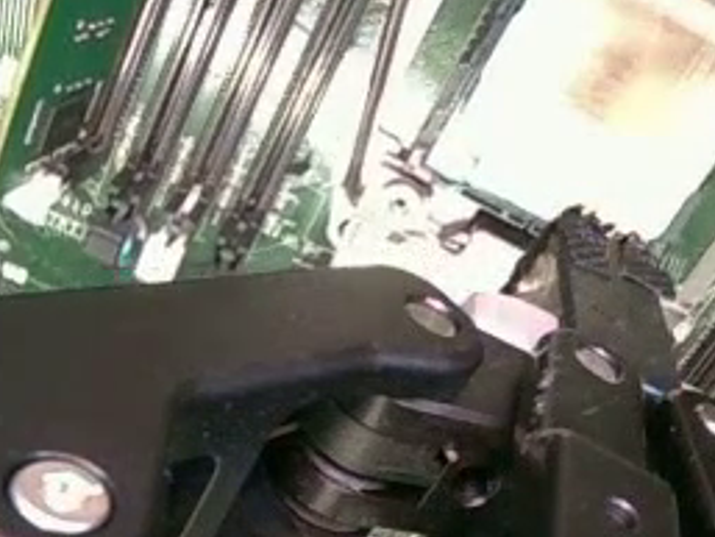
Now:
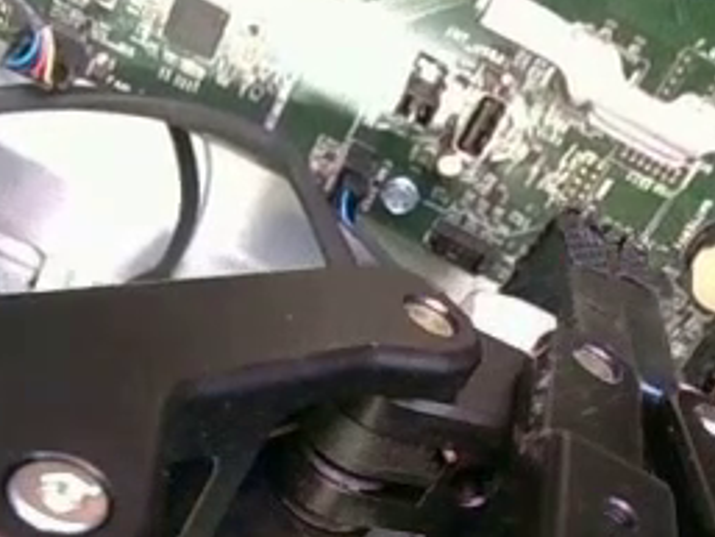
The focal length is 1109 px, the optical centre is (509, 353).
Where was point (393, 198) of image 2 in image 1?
out of view
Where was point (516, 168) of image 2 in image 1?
hidden
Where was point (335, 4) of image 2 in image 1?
hidden
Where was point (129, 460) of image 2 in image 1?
on the gripper
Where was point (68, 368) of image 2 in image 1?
on the gripper
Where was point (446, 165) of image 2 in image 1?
hidden
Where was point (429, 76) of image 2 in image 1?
hidden
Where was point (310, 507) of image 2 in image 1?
on the gripper
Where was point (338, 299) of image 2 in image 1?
on the gripper
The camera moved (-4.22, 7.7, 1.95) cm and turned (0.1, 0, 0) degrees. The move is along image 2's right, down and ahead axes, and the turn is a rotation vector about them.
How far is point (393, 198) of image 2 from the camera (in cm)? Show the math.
Same point in image 1: out of view, so can't triangulate
Depth by eye ≈ 23.6 cm
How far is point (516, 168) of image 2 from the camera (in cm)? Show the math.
Same point in image 1: hidden, so can't triangulate
Depth by eye ≈ 23.3 cm
